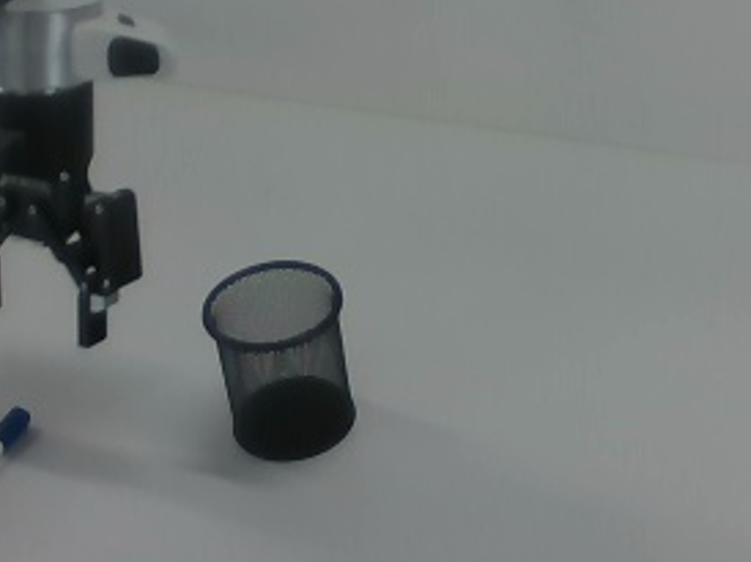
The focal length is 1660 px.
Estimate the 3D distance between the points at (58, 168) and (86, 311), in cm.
9.3
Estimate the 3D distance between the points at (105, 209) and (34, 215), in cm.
5.2
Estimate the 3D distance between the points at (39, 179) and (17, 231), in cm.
4.3
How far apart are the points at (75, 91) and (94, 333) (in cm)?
15.2
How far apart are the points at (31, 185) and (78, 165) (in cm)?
3.5
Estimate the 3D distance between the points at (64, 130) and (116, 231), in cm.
6.9
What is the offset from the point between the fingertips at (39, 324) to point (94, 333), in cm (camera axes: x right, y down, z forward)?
4.0, 0.2, -3.4
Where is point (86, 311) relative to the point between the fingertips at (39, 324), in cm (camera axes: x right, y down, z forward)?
3.6, -1.2, -4.1
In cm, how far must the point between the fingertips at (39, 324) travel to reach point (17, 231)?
6.8
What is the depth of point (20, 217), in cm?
104.3
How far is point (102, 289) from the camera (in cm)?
102.8
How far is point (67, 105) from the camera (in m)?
1.000
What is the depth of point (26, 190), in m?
1.034
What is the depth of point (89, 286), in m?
1.026
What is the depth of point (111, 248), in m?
1.008
